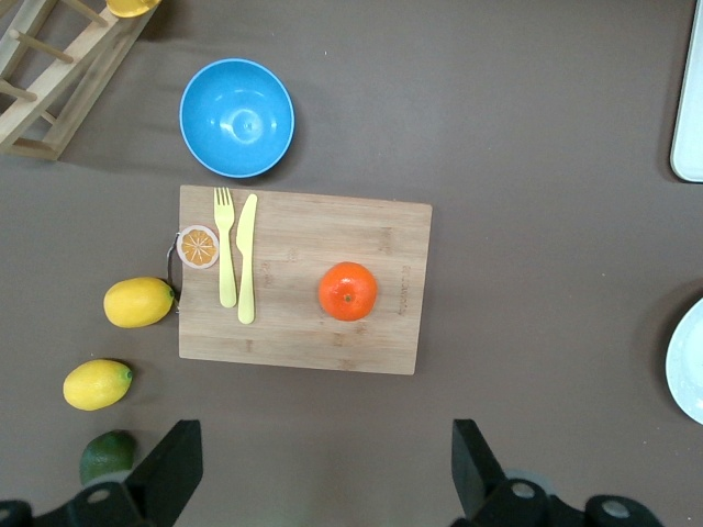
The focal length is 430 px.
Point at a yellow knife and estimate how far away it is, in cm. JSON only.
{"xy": [245, 231], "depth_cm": 56.0}
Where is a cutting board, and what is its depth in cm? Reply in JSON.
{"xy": [305, 233], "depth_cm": 56.5}
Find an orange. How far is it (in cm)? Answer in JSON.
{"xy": [347, 288], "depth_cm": 52.2}
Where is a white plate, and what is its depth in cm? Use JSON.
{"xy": [684, 356], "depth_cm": 59.5}
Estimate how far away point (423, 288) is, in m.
0.578
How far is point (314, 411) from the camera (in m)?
0.619
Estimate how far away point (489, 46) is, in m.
0.538
